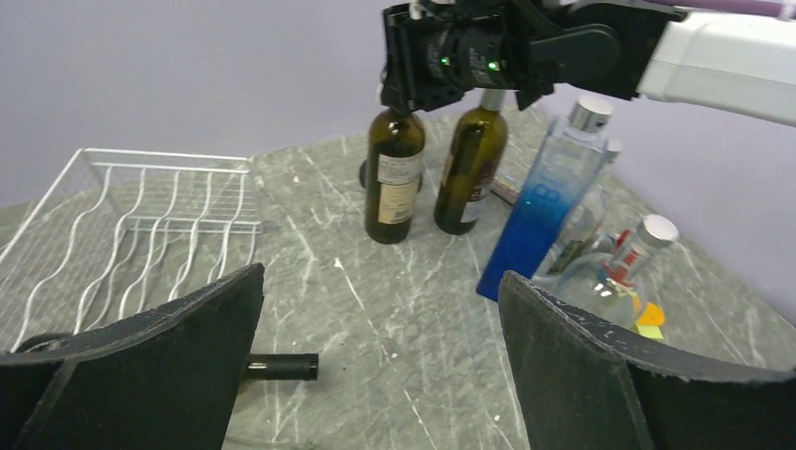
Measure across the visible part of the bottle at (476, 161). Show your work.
True span: about 6.8 cm
Opposite edges: (448, 153), (495, 167)
Span in the image = sqrt((495 - 448)^2 + (167 - 153)^2) = 49 px
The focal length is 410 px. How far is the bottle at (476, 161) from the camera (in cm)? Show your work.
Depth = focal length * true span / span in the image = 410 * 6.8 / 49 = 56.9 cm
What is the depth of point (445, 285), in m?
0.599
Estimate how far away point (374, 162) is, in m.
0.524
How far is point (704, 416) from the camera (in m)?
0.058
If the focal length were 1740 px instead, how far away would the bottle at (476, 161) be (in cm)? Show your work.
Depth = focal length * true span / span in the image = 1740 * 6.8 / 49 = 241.5 cm
